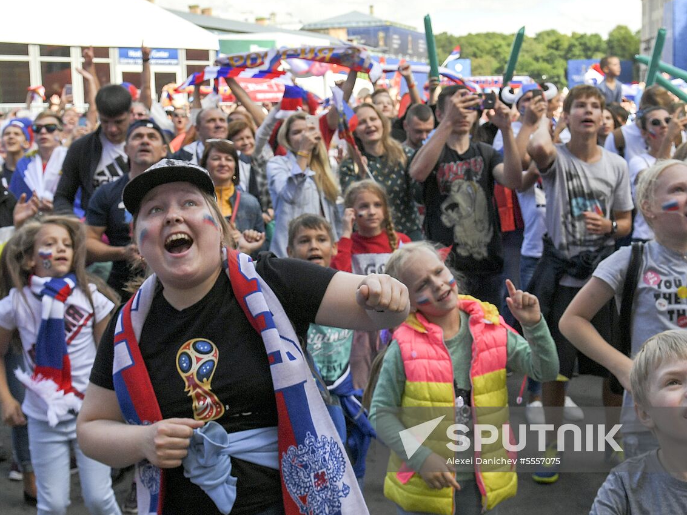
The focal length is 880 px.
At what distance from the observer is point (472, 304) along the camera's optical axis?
3.57m

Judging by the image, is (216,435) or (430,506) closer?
(216,435)

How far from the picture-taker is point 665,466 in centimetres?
242

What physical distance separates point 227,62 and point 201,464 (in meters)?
6.80

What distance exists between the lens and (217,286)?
7.54 feet

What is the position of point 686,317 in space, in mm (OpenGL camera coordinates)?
(1319, -230, -3402)

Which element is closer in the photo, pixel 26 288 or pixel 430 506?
pixel 430 506

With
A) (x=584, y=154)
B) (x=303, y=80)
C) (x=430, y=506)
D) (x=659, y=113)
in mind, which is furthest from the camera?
(x=303, y=80)

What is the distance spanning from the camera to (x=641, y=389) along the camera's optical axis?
2.54 meters

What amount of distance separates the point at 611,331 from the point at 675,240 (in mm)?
633

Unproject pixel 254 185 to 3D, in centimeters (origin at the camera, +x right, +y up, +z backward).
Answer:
(-68, 55, -682)

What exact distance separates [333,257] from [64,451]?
1.97 meters

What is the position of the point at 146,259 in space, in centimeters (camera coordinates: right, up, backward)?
(-51, -1, -230)

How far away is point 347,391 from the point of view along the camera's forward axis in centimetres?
440

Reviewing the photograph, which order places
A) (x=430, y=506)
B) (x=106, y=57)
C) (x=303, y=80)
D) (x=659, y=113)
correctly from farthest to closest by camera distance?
(x=106, y=57) > (x=303, y=80) > (x=659, y=113) > (x=430, y=506)

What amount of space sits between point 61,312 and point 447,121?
8.50 ft

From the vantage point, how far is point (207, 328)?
87.8 inches

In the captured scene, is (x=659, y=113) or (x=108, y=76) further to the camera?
(x=108, y=76)

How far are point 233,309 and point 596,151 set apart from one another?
342 centimetres

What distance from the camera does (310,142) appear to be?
6.07 meters

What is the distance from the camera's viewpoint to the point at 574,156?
5076 mm

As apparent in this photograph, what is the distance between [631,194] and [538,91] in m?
0.90

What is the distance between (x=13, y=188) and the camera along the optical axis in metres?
7.08
